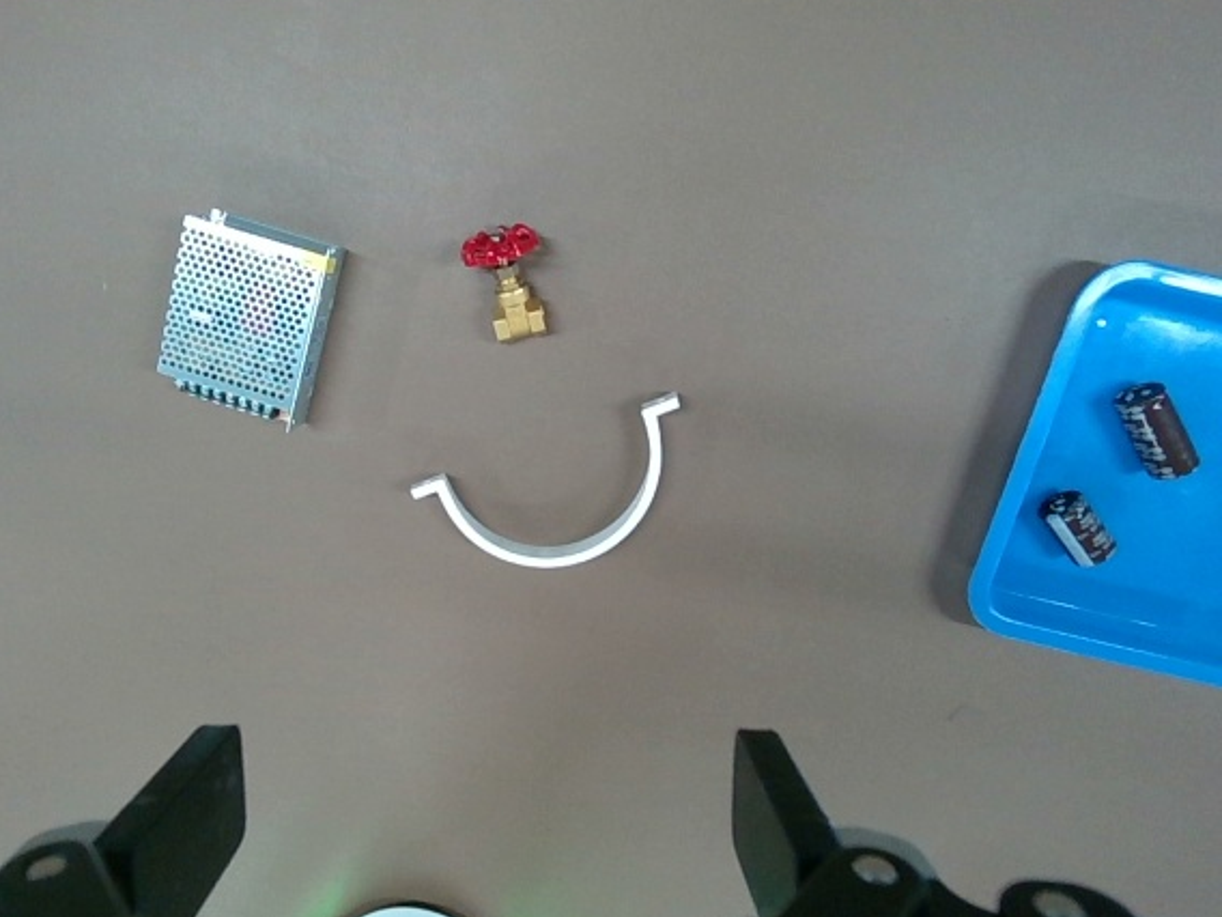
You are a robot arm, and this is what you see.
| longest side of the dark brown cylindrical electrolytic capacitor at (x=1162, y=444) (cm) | 6.6 |
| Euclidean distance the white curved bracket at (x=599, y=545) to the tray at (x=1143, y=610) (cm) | 40.0 |
